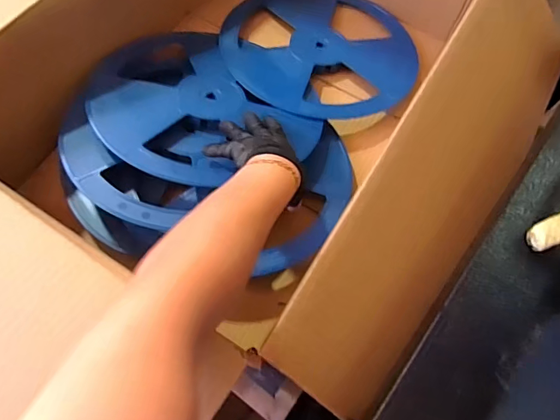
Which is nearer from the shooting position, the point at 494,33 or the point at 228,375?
the point at 228,375

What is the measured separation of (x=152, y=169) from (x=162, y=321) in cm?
31.3

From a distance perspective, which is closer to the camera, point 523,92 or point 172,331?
point 172,331

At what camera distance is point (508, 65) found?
57.8 centimetres

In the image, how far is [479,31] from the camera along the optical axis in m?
0.536

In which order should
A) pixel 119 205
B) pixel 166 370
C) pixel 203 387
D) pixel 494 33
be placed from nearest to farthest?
1. pixel 166 370
2. pixel 203 387
3. pixel 119 205
4. pixel 494 33

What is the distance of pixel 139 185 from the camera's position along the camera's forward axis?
1.807 ft

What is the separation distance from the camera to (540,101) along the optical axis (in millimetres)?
582

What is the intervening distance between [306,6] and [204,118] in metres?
0.333

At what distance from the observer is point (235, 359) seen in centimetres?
34.8

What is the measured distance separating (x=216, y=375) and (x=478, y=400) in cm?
19.8

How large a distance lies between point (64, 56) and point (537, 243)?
598 millimetres

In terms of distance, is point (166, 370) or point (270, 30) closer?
point (166, 370)

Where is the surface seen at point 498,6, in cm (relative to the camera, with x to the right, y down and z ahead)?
(28.8, -27.0, 54.9)

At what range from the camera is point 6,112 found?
525 mm

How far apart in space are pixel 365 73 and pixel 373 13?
0.139m

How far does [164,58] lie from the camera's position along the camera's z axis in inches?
25.07

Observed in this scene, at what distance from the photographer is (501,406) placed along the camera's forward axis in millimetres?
323

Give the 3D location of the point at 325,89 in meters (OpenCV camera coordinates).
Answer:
(0.073, -0.197, 0.679)

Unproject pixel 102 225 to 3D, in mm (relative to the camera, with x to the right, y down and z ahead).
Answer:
(-239, 19, 567)

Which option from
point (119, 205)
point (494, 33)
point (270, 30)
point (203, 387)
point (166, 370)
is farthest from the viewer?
point (270, 30)

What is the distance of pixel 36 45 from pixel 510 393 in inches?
24.28

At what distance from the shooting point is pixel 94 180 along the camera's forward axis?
50.1 centimetres
